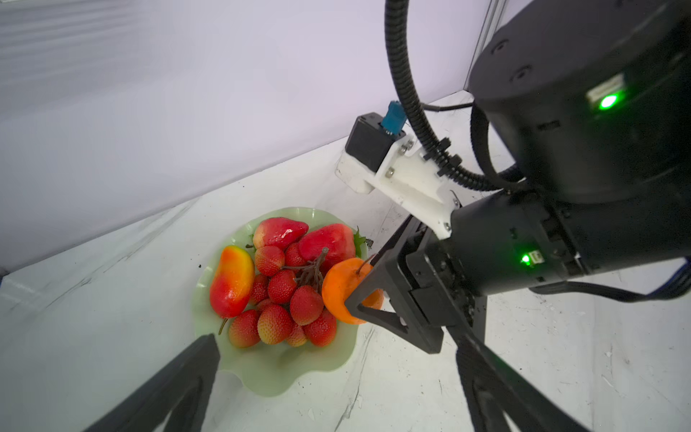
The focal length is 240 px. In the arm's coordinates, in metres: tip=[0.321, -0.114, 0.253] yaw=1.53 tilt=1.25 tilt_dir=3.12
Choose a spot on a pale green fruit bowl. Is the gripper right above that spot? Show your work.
Pale green fruit bowl: pixel (267, 366)
Where the gripper would land: (348, 428)
Error right in the picture ~ -0.087 m
Error up in the picture ~ 0.046 m
Picture right, in the arm's axes = (cos(yaw), sin(yaw)) = (cos(1.53), sin(1.53)) = (0.041, 0.999)
Picture up, in the arm's axes = (-sin(yaw), cos(yaw)) = (-0.999, 0.041)
Move = error right * picture right + error up * picture up = -0.087 * (0.041, 0.999) + 0.046 * (-0.999, 0.041) = (-0.050, -0.085) m
Goal = tip + move = (0.321, -0.114) + (-0.050, -0.085) = (0.271, -0.199) m
Length of the move = sqrt((-0.050)**2 + (-0.085)**2) = 0.099 m
Lined up (within 0.02 m)? 0.099 >= 0.02, so no
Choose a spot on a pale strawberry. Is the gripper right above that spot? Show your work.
Pale strawberry: pixel (274, 324)
Where the gripper would land: (348, 428)
Error right in the picture ~ -0.077 m
Error up in the picture ~ 0.078 m
Picture right, in the arm's axes = (cos(yaw), sin(yaw)) = (cos(1.53), sin(1.53)) = (0.041, 0.999)
Picture up, in the arm's axes = (-sin(yaw), cos(yaw)) = (-0.999, 0.041)
Move = error right * picture right + error up * picture up = -0.077 * (0.041, 0.999) + 0.078 * (-0.999, 0.041) = (-0.081, -0.074) m
Goal = tip + move = (0.321, -0.114) + (-0.081, -0.074) = (0.240, -0.188) m
Length of the move = sqrt((-0.081)**2 + (-0.074)**2) = 0.110 m
Lined up (within 0.02 m)? 0.110 >= 0.02, so no
